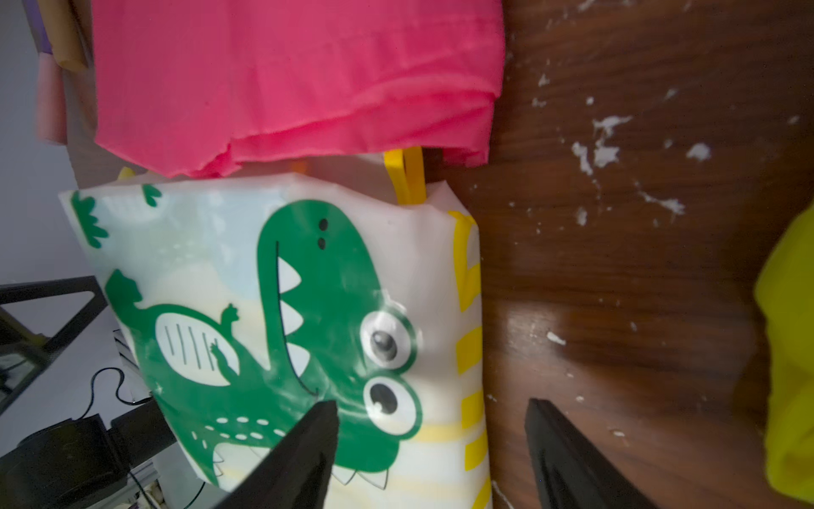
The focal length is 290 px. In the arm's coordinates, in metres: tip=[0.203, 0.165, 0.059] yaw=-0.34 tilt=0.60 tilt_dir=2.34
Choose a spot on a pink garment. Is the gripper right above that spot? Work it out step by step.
Pink garment: at (230, 82)
Spot straight below the gripper: (445, 396)
Gap right in the image ~ -0.074 m
Gap up in the image ~ 0.104 m
Image right, in the arm's axes = (cos(yaw), sin(yaw)) = (cos(-0.34), sin(-0.34)) = (0.943, -0.333)
Image up, in the arm's axes = (-sin(yaw), cos(yaw)) = (0.333, 0.943)
Move = gap right * image right + gap up * image up = -0.074 * (0.943, -0.333) + 0.104 * (0.333, 0.943) = (-0.035, 0.123) m
Target = tip + move = (0.203, 0.165) + (-0.035, 0.123) = (0.168, 0.288) m
Length of the move = sqrt((-0.035)**2 + 0.123**2) = 0.128 m
Lined up (within 0.02 m)? 0.128 >= 0.02, so no
